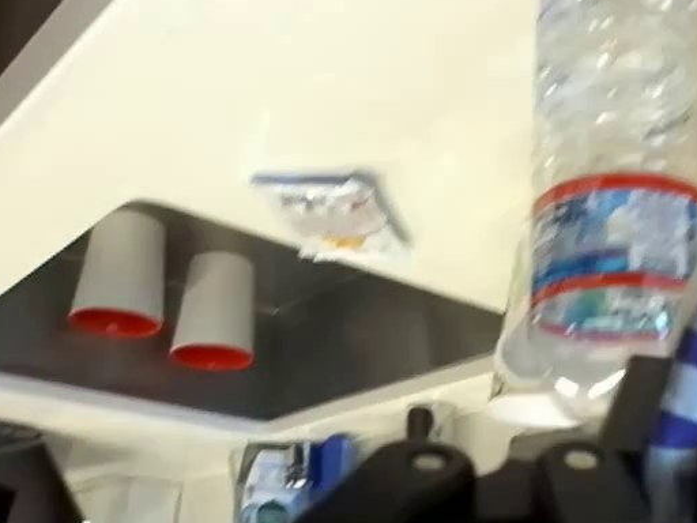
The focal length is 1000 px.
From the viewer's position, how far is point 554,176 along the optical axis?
344 millimetres

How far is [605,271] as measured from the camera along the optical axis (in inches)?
12.50

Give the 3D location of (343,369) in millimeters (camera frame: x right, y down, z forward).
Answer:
(-4, 123, 1138)

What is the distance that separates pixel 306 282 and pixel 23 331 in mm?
304

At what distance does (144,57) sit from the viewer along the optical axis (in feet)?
1.54

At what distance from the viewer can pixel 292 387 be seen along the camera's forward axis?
1204 mm

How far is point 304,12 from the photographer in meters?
0.43

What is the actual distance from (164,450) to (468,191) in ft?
3.07

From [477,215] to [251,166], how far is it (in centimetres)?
13.7

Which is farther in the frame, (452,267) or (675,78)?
(452,267)

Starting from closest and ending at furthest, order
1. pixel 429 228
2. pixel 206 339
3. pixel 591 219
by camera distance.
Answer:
1. pixel 591 219
2. pixel 429 228
3. pixel 206 339

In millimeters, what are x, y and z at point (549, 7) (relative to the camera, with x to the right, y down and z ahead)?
(77, -97, 379)

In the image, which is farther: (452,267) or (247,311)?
(247,311)

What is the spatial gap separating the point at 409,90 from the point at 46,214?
10.88 inches

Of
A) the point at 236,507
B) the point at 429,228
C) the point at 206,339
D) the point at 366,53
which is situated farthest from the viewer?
the point at 236,507

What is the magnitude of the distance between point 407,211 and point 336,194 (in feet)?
0.18

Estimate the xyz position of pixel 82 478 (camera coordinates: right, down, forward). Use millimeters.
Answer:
(-406, 337, 1591)

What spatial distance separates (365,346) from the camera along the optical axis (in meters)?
1.11

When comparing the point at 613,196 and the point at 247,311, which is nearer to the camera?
the point at 613,196

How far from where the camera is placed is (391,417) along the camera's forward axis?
1.15 metres

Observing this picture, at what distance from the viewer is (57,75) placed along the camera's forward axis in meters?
0.49

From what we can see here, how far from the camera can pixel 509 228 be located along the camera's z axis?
61.1 cm

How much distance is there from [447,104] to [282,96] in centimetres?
7.9
